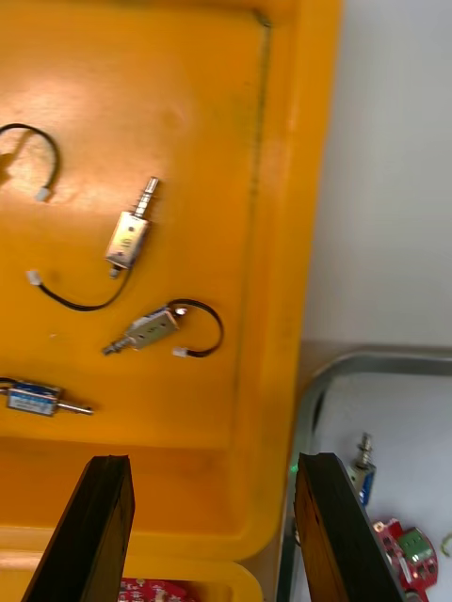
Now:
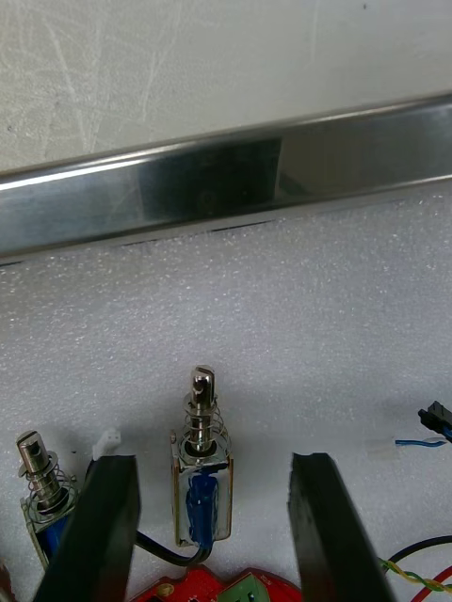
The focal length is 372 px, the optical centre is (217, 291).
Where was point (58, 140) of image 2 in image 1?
[413, 333]
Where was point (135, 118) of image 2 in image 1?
[439, 332]
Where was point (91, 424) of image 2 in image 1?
[379, 437]
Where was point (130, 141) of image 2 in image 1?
[435, 338]
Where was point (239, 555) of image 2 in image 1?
[411, 519]
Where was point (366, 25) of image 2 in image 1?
out of view
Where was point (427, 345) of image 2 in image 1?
out of view
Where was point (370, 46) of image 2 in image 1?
out of view
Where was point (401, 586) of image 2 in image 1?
out of view
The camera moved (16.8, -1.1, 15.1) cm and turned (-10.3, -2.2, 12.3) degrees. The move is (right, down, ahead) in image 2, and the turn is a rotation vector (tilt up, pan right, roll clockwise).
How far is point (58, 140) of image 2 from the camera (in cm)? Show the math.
In image 1: (413, 333)
Lens distortion: small
With the camera's turn undone = (413, 333) rotated by (10.3, 2.2, -12.3) degrees = (430, 221)
Disparity in x = 430 − 58 = 372 px
Pixels from centre = 430 − 217 = 213 px
Depth = (focal length × move right − pixels from centre × move ahead) ÷ disparity = (372 × 16.8 − 213 × 15.1) ÷ 372 = (6249.6 − 3216.3) ÷ 372 = 3033.3 ÷ 372 = 8.2 cm
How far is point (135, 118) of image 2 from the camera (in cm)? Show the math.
In image 1: (439, 332)
Lens distortion: small
With the camera's turn undone = (439, 332) rotated by (10.3, 2.2, -12.3) degrees = (457, 214)
Disparity in x = 457 − 135 = 322 px
Pixels from centre = 457 − 217 = 240 px
Depth = (focal length × move right − pixels from centre × move ahead) ÷ disparity = (372 × 16.8 − 240 × 15.1) ÷ 322 = (6249.6 − 3624) ÷ 322 = 2625.6 ÷ 322 = 8.2 cm
